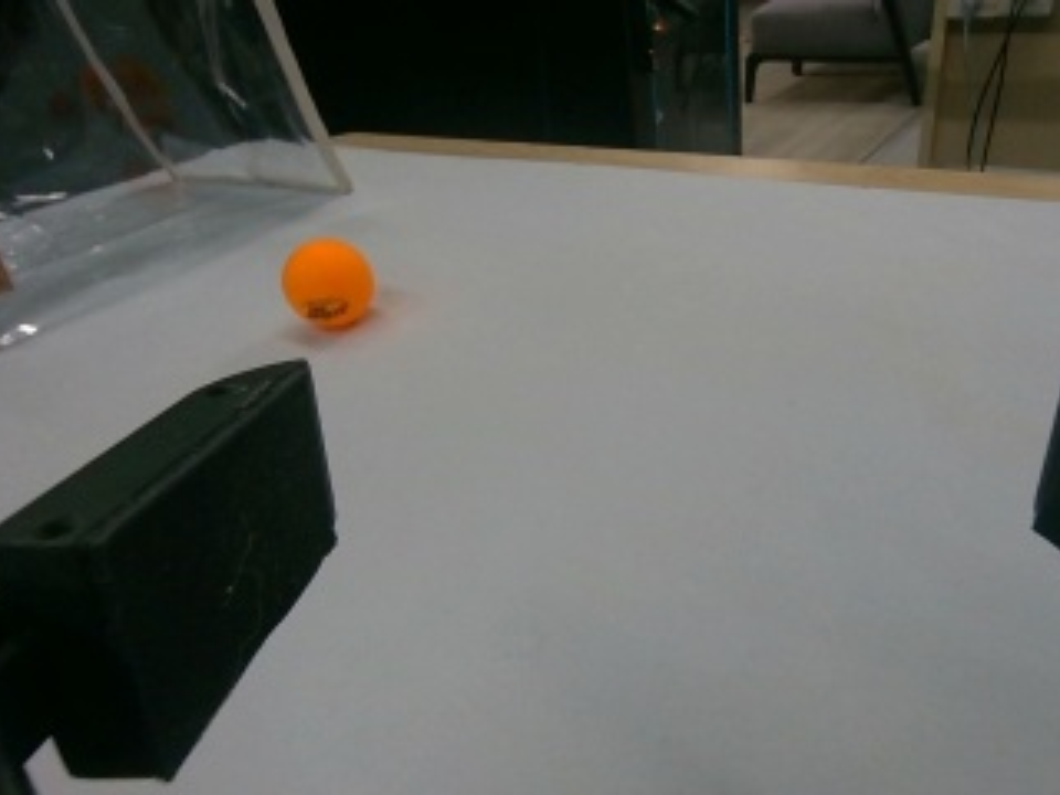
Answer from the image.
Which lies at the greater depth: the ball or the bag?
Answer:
bag
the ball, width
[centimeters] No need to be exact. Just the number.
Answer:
4
